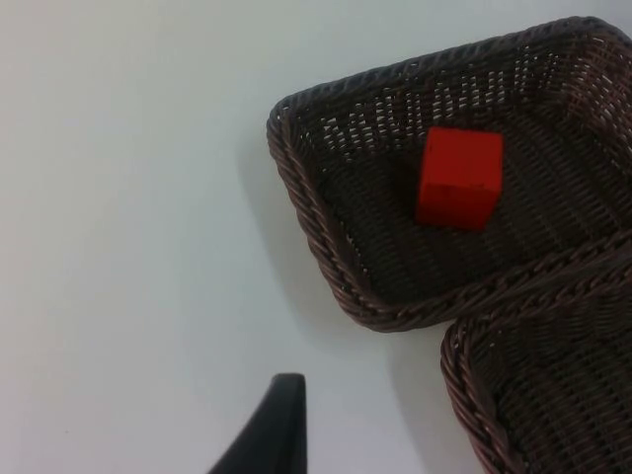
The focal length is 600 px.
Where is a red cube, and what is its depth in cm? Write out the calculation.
Pixel: (461, 168)
Edge pixels: (456, 226), (466, 131)
Span in pixels = sqrt((466 - 456)^2 + (226 - 131)^2) = 96 px
Physical span ≈ 6.6 cm
Distance from the camera = focal length * physical span / span in pixels = 600 * 6.6 / 96 = 41.2 cm
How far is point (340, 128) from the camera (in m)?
0.449
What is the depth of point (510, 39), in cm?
46.0
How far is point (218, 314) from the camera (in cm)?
41.8
